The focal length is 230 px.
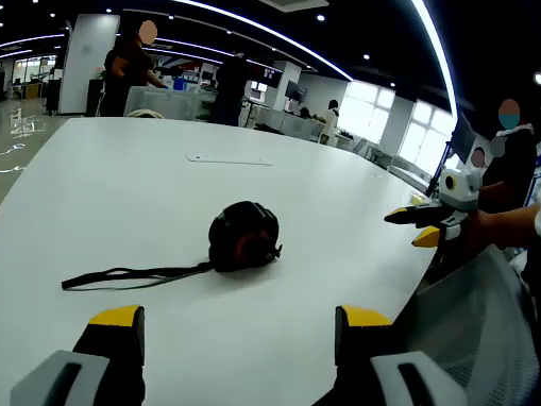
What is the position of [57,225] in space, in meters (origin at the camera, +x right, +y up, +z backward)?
(-0.301, -0.031, -0.209)

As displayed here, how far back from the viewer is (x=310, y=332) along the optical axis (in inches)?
8.82

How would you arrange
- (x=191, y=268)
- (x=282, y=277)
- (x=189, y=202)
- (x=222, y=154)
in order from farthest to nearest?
(x=222, y=154)
(x=189, y=202)
(x=282, y=277)
(x=191, y=268)

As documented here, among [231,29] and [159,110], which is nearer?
[159,110]

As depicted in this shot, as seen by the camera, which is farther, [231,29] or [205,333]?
[231,29]

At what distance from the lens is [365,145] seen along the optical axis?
18.267 ft

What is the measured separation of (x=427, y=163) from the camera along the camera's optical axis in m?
4.482

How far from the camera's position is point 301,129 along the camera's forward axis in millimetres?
1990

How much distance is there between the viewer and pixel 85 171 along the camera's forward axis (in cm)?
35.3

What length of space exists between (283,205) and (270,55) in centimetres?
746.0

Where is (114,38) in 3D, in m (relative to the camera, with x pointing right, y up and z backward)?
(-3.309, 3.705, -2.997)

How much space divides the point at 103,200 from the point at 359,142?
19.062 ft

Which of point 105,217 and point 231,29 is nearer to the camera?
point 105,217

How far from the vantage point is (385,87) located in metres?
5.246

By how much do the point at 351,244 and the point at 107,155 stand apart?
2.023ft

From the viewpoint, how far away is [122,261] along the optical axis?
0.718 feet

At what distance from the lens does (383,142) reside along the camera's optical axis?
17.811ft

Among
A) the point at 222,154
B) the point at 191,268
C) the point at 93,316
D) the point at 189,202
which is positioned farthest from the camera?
the point at 222,154

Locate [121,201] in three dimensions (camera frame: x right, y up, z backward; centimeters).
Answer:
(-25.0, 0.4, -31.9)

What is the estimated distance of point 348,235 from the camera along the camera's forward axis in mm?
471

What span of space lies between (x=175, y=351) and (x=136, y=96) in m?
1.351

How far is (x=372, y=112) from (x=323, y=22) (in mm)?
2941

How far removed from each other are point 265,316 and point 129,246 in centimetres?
19.3
